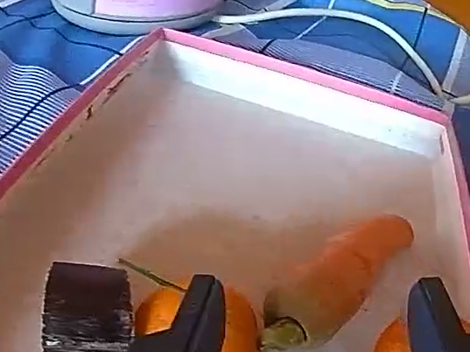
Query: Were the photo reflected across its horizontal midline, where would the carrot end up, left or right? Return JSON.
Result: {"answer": "right"}
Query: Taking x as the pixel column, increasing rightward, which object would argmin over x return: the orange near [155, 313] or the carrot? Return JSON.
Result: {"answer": "the orange"}
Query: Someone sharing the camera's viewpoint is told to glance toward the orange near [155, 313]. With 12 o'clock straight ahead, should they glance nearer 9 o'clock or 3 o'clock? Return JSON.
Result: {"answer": "9 o'clock"}
